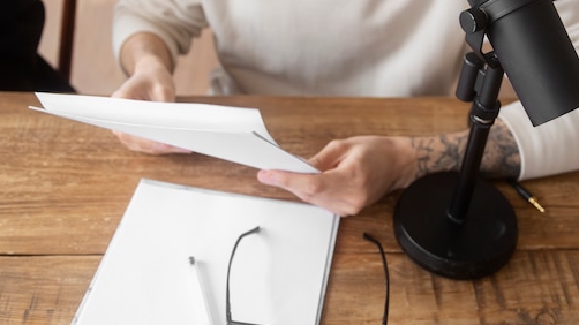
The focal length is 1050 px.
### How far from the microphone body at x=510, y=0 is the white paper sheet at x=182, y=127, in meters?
0.317 meters

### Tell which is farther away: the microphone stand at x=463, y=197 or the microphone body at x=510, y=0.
The microphone stand

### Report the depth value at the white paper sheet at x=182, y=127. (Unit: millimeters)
953 millimeters

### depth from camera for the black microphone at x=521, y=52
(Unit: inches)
34.1 inches

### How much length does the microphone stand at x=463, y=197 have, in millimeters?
231 millimeters

